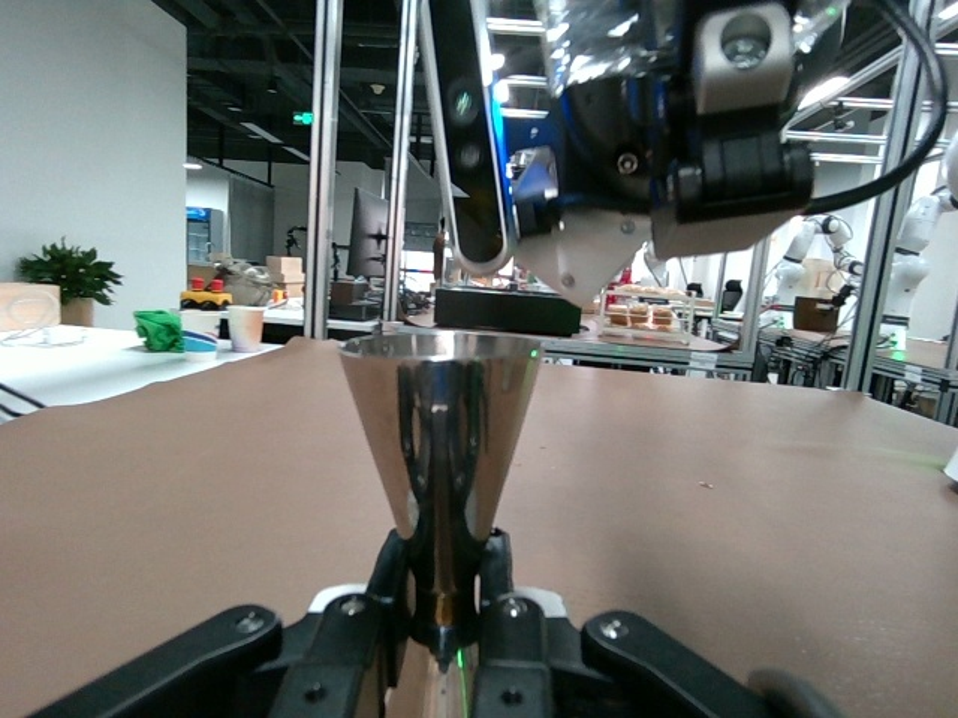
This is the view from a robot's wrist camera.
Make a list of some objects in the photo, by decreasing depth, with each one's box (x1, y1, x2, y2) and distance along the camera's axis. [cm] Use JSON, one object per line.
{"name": "black box", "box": [434, 287, 582, 337], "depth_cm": 190.7}
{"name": "cardboard box", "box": [0, 283, 61, 332], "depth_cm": 117.4}
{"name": "white paper cup", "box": [228, 305, 265, 353], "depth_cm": 116.7}
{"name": "white paper cup", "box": [180, 310, 220, 362], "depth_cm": 108.9}
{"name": "green cloth", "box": [133, 310, 184, 353], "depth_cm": 107.8}

